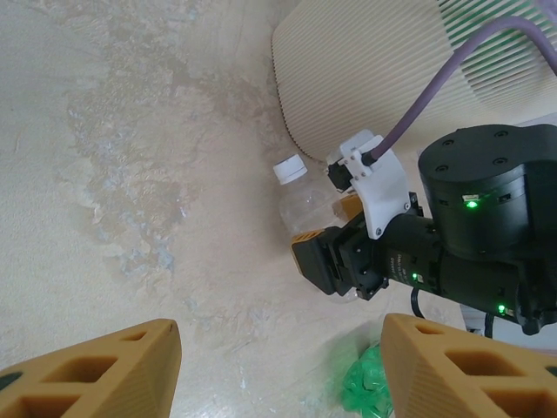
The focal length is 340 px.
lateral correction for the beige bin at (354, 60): right
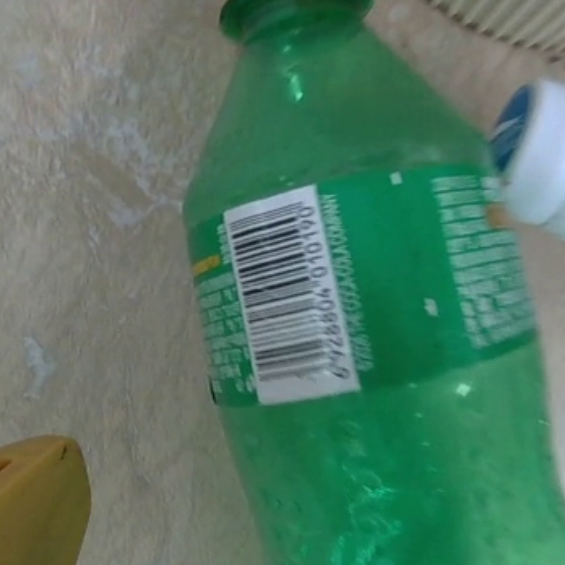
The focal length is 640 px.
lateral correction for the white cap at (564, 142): right
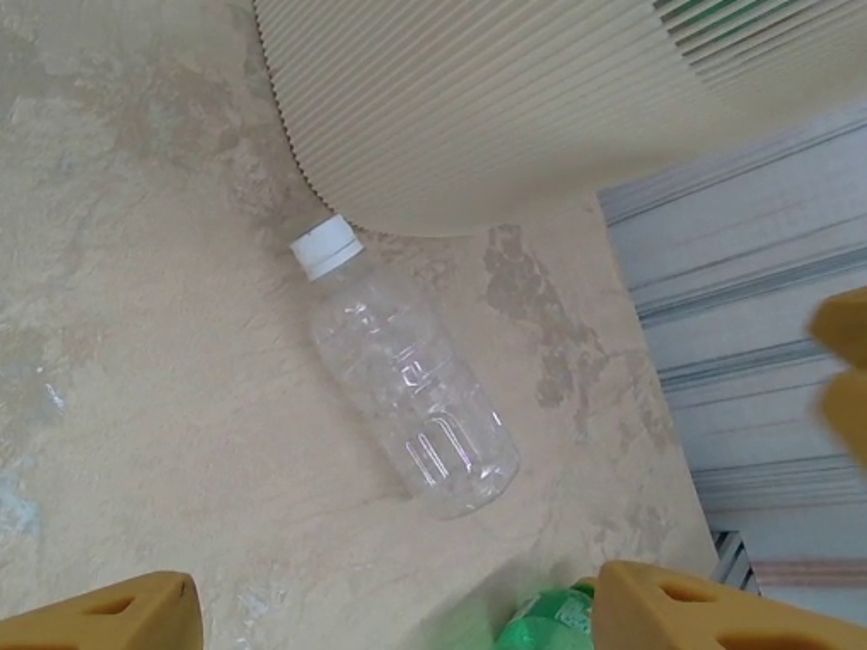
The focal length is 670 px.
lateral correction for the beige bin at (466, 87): right
